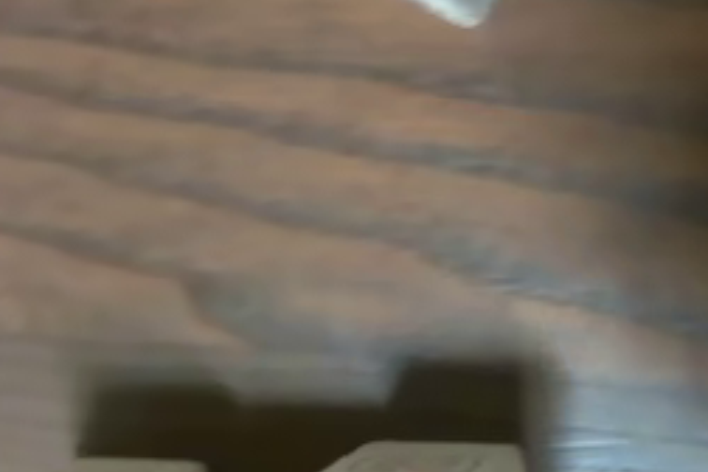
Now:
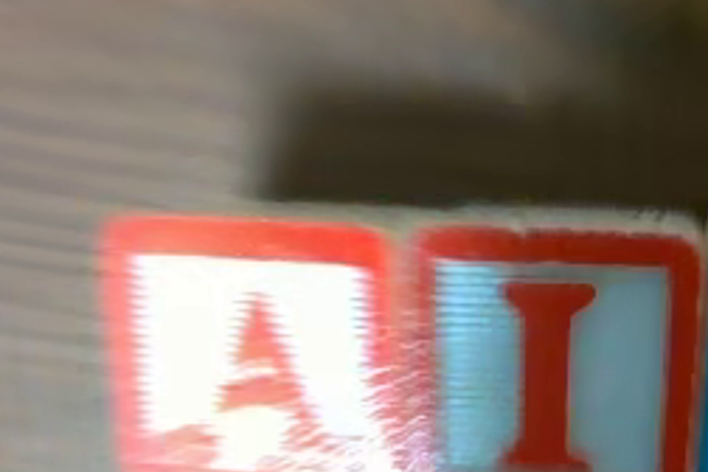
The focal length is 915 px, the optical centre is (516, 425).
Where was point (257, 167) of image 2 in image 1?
[77, 434]
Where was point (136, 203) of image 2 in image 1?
[6, 459]
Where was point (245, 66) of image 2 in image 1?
[64, 370]
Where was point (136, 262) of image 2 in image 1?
out of view
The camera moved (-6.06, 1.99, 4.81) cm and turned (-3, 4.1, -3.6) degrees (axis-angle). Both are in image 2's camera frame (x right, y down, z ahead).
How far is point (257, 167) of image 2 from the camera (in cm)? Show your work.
Same point in image 1: (77, 434)
Lens distortion: small
Without the rotation = (77, 434) rotated by (3, -4.1, 3.6) degrees = (-6, 355)
Disparity in x = -6 - 257 = -263 px
Pixels from centre = -6 - 516 = -522 px
Depth = (focal length * move right - pixels from centre * move ahead) / disparity = (915 * (-6.06) - (-522) * 4.81) / (-263) = (-5544.9 - (-2510.82)) / (-263) = -3034.08 / (-263) = 11.5 cm
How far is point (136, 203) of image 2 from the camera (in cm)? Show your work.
Same point in image 1: (6, 459)
Lens distortion: small
Without the rotation = (6, 459) rotated by (3, -4.1, 3.6) degrees = (-83, 376)
Disparity in x = -83 - 136 = -219 px
Pixels from centre = -83 - 516 = -599 px
Depth = (focal length * move right - pixels from centre * move ahead) / disparity = (915 * (-6.06) - (-599) * 4.81) / (-219) = (-5544.9 - (-2881.19)) / (-219) = -2663.71 / (-219) = 12.2 cm
